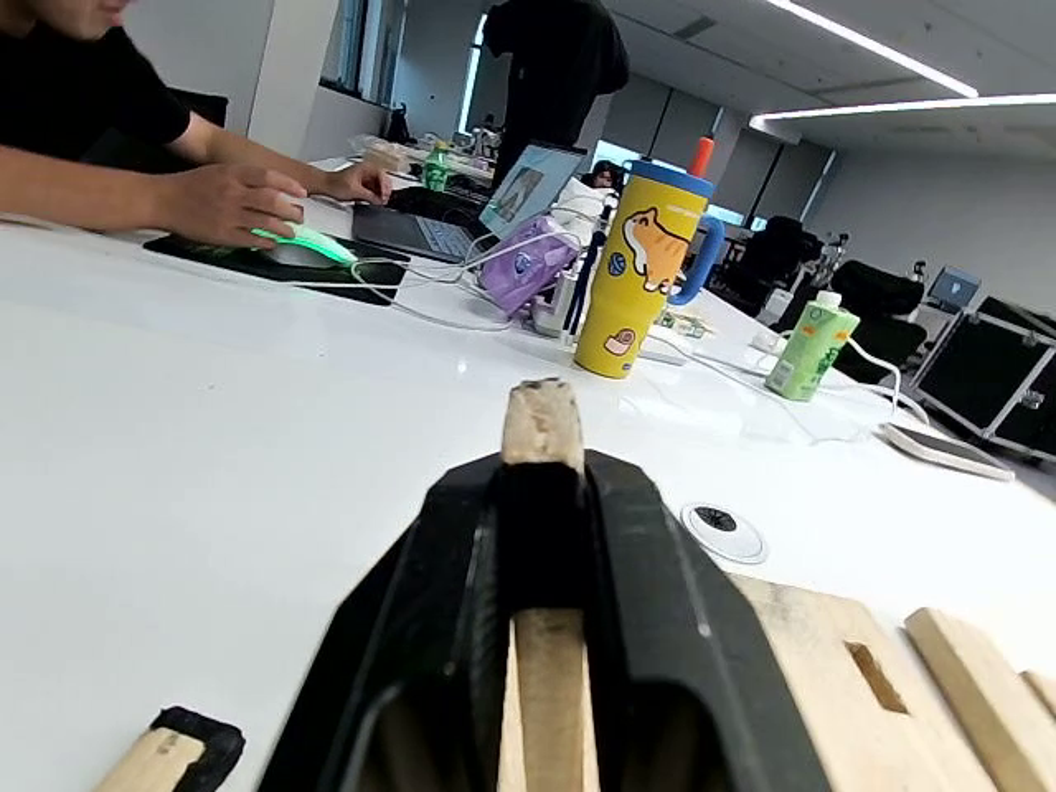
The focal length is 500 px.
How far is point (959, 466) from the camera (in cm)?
59.8
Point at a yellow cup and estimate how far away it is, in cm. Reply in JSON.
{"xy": [665, 202], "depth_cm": 46.7}
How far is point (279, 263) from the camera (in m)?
0.558
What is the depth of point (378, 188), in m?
0.946
